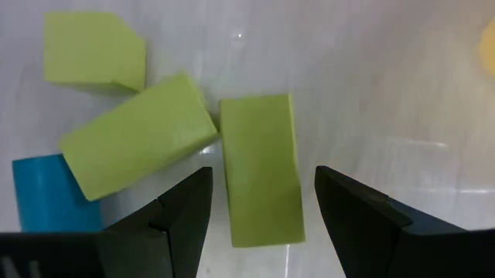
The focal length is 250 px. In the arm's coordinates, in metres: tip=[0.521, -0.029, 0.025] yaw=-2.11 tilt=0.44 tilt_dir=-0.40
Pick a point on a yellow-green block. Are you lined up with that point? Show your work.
Yellow-green block: pixel (260, 170)
Where the gripper would land: (270, 180)
Error right in the image: about -0.005 m
Error up in the image: about 0.004 m
Image right, in the arm's axes = (cos(yaw), sin(yaw)) = (cos(-2.11), sin(-2.11)) = (-0.513, -0.858)
Image up, in the arm's axes = (-sin(yaw), cos(yaw)) = (0.858, -0.513)
Move = error right * image right + error up * image up = -0.005 * (-0.513, -0.858) + 0.004 * (0.858, -0.513) = (0.006, 0.002) m
Goal = tip + move = (0.521, -0.029) + (0.006, 0.002) = (0.527, -0.027) m
Length of the move = sqrt(0.006^2 + 0.002^2) = 0.006 m
Lined up (within 0.02 m)? 0.006 < 0.02, so yes
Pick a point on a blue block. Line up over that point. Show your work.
Blue block: pixel (50, 192)
Where the gripper would land: (270, 180)
Error right in the image: about -0.093 m
Error up in the image: about -0.006 m
Image right, in the arm's axes = (cos(yaw), sin(yaw)) = (cos(-2.11), sin(-2.11)) = (-0.513, -0.858)
Image up, in the arm's axes = (-sin(yaw), cos(yaw)) = (0.858, -0.513)
Move = error right * image right + error up * image up = -0.093 * (-0.513, -0.858) + (-0.006) * (0.858, -0.513) = (0.043, 0.083) m
Goal = tip + move = (0.521, -0.029) + (0.043, 0.083) = (0.564, 0.054) m
Length of the move = sqrt(0.043^2 + 0.083^2) = 0.093 m
Lined up before the move (within 0.02 m)? 0.093 >= 0.02, so no
